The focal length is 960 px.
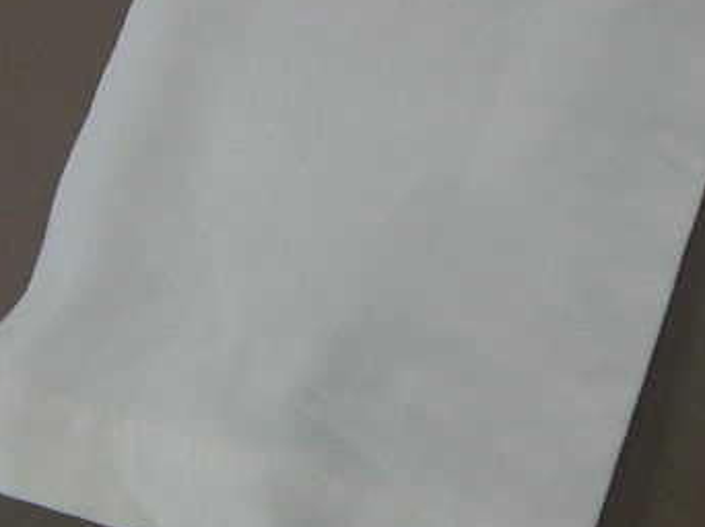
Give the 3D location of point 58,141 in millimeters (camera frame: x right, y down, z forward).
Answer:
(-60, -25, 196)

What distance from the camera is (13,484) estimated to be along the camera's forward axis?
17.8 cm

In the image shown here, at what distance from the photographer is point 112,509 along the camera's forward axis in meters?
0.175

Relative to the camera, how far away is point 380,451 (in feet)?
0.555

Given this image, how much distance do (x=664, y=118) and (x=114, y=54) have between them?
0.111 m

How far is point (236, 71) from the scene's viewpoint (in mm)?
192

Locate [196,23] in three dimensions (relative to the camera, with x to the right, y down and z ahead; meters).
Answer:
(-0.032, -0.049, 0.196)

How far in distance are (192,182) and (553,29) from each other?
7.6 cm

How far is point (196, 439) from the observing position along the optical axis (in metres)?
0.174

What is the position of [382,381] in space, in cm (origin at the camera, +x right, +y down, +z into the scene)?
(0.5, 2.1, 17.1)

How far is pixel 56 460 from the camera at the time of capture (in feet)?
0.584

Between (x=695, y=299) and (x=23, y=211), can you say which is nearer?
(x=695, y=299)

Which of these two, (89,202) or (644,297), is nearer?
(644,297)

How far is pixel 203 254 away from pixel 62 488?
4.8 cm

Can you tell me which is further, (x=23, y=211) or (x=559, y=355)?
(x=23, y=211)

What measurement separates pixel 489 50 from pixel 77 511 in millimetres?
114

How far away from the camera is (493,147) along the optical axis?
177mm

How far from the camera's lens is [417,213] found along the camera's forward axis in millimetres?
177

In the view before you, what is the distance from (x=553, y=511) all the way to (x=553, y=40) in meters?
0.086

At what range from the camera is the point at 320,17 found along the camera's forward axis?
19.1cm
